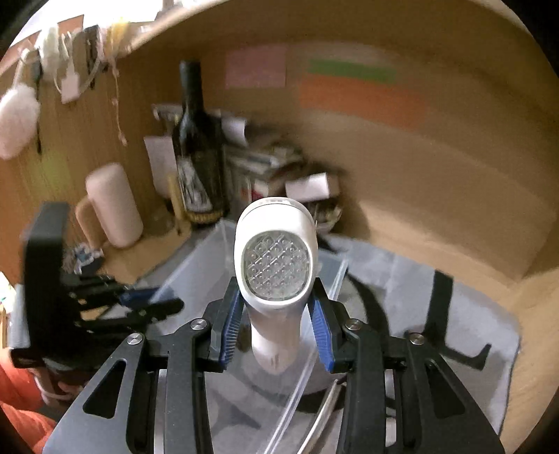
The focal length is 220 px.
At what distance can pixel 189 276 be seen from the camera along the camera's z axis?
0.754 ft

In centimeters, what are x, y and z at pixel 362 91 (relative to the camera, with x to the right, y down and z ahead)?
(13.6, -21.5, 26.0)

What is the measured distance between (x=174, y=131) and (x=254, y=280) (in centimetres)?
26.8

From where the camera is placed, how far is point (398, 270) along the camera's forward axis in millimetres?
301

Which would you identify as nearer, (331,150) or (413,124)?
(413,124)

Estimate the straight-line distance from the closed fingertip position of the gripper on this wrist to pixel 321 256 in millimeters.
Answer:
118

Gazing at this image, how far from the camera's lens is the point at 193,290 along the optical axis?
0.24 m

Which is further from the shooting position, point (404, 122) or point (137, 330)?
point (404, 122)

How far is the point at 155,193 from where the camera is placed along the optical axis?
1.430ft

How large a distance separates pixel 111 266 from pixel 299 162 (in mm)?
397

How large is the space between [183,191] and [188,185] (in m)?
0.02

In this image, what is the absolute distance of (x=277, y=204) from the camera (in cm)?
10.2

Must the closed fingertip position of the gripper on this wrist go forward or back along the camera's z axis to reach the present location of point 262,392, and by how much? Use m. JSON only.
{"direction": "forward", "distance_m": 0.050}

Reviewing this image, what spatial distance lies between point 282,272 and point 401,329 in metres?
0.24

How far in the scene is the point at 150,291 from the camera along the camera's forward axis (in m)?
0.18

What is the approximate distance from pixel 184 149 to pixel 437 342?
0.45 m

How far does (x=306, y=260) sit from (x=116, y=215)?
14.46 inches

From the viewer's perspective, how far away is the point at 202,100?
9.68 inches

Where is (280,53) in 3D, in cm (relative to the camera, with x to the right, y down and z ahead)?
(1.2, -31.7, 28.7)

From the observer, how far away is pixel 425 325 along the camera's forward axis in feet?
0.73

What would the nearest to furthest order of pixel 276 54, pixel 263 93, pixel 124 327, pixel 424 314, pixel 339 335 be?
pixel 339 335, pixel 124 327, pixel 424 314, pixel 276 54, pixel 263 93

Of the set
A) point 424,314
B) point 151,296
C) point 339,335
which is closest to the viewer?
point 339,335

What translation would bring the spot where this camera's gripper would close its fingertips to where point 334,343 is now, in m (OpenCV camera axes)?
(0.021, 0.004, -0.061)

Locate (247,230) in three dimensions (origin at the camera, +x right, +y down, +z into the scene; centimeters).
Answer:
(-1.2, 0.0, 9.8)

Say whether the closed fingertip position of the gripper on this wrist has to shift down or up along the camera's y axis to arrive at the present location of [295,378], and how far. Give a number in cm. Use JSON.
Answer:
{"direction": "down", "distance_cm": 12.3}

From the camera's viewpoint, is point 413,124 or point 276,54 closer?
point 413,124

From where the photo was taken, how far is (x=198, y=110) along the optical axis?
250 mm
